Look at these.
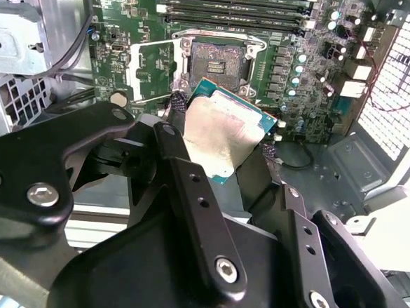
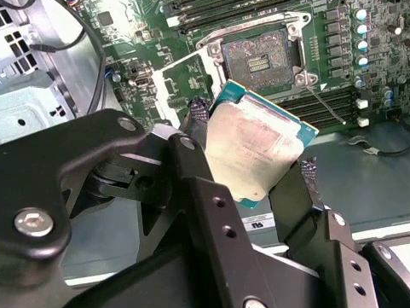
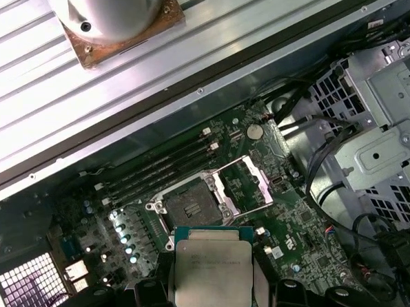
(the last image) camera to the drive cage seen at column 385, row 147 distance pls Looks like 0.27 meters.
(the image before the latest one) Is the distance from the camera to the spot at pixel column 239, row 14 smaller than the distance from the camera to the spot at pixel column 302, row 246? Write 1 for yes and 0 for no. 0
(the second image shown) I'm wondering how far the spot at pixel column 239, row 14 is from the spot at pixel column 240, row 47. About 0.03 meters, straight-line.
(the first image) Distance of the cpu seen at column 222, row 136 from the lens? The cpu seen at column 222, row 136 sits about 0.14 meters away.
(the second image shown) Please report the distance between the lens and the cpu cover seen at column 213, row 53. Maybe 0.31 meters.
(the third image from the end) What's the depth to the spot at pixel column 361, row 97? The camera is 0.31 meters from the spot at pixel column 361, row 97.
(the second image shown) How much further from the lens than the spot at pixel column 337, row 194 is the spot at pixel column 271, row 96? 0.05 meters.
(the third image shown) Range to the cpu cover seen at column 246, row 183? Looks like 0.34 meters.
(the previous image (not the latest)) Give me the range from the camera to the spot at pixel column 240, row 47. 0.31 meters.
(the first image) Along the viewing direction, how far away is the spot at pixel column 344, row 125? That's 0.33 meters.
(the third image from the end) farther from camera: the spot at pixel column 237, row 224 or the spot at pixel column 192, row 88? The spot at pixel column 192, row 88.
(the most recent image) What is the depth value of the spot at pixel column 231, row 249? I'd estimate 0.15 meters.
